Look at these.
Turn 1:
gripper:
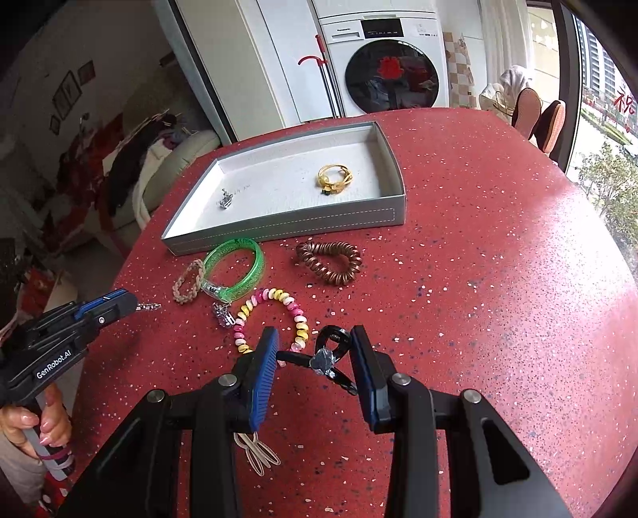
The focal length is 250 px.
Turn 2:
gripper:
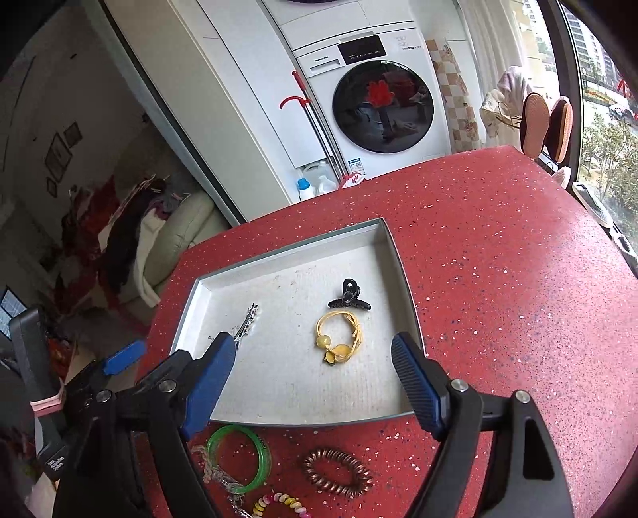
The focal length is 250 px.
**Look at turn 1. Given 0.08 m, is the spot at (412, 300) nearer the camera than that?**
no

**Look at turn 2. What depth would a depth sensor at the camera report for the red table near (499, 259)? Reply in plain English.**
It's 0.208 m away.

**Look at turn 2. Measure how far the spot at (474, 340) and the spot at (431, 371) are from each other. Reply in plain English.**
Estimated: 0.141 m.

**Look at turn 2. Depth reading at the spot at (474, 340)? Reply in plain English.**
Its depth is about 0.175 m.

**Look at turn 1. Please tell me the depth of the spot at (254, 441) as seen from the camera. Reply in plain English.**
0.141 m or so.

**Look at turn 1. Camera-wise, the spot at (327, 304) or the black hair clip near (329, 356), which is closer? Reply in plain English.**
The black hair clip near (329, 356), it seems.

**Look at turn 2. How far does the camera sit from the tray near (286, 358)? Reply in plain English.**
Approximately 0.241 m.

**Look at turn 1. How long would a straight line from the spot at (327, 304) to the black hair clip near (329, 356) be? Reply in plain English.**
Estimated: 0.087 m.

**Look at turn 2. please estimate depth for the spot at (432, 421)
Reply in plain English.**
Depth: 0.061 m.

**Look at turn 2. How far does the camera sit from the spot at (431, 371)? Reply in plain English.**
0.077 m.

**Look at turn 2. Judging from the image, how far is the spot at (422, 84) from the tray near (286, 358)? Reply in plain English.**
Best guess: 1.228 m.

